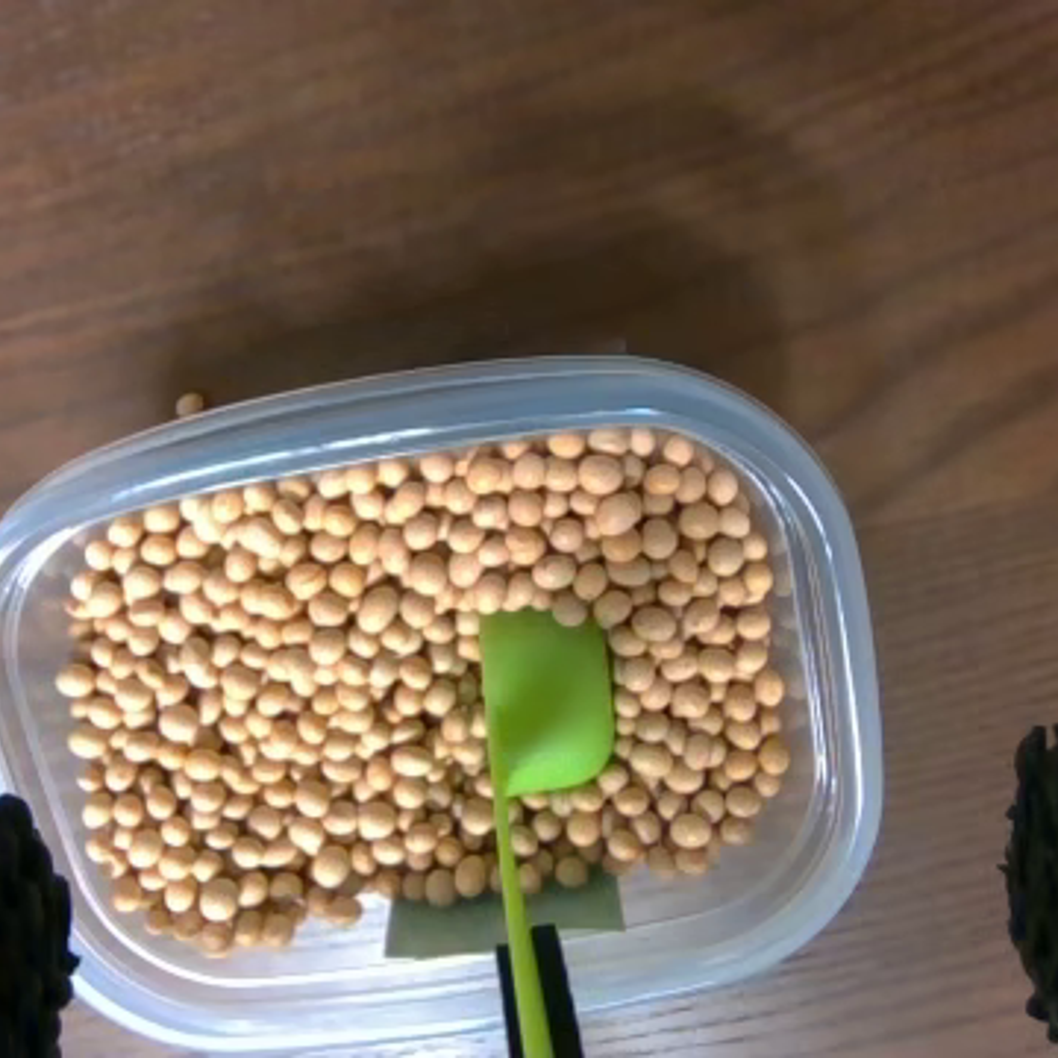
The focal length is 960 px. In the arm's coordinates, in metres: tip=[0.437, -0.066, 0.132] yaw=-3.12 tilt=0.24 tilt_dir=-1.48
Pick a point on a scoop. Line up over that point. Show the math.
Scoop: pixel (545, 659)
Where the gripper would land: (510, 632)
Gap right in the image ≈ 0.007 m
Gap up in the image ≈ -0.005 m
Image right, in the arm's axes = (cos(yaw), sin(yaw)) = (cos(-3.12), sin(-3.12)) = (-1.000, -0.022)
Image up, in the arm's axes = (-sin(yaw), cos(yaw)) = (0.022, -1.000)
Move = gap right * image right + gap up * image up = 0.007 * (-1.000, -0.022) + (-0.005) * (0.022, -1.000) = (-0.007, 0.005) m
Goal = tip + move = (0.437, -0.066) + (-0.007, 0.005) = (0.430, -0.061) m
Distance to move = sqrt((-0.007)^2 + 0.005^2) = 0.009 m
Already lined up (within 0.02 m)? 0.009 < 0.02, so yes
